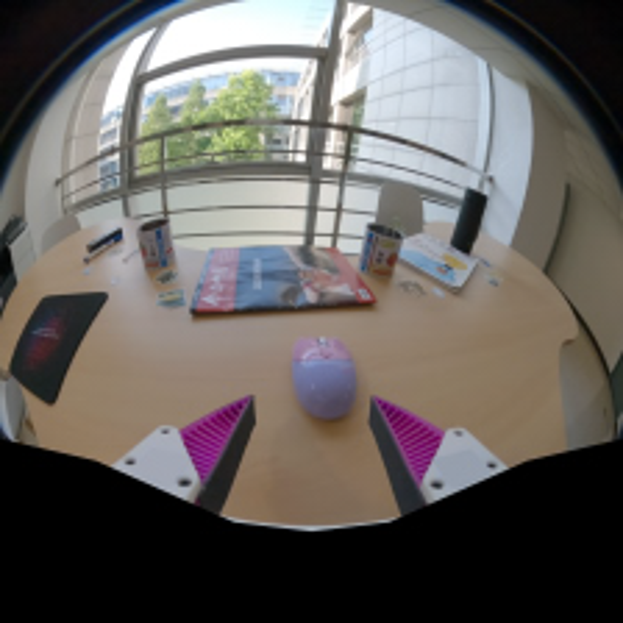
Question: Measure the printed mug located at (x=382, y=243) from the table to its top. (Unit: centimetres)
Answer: 8.1

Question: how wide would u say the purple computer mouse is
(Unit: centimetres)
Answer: 5.9

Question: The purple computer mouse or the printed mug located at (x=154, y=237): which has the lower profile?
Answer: purple computer mouse

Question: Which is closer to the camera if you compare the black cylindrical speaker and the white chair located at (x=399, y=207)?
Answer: black cylindrical speaker

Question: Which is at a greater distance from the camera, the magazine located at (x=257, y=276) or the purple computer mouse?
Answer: magazine

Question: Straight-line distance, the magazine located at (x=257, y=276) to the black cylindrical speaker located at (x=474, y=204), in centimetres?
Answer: 64.9

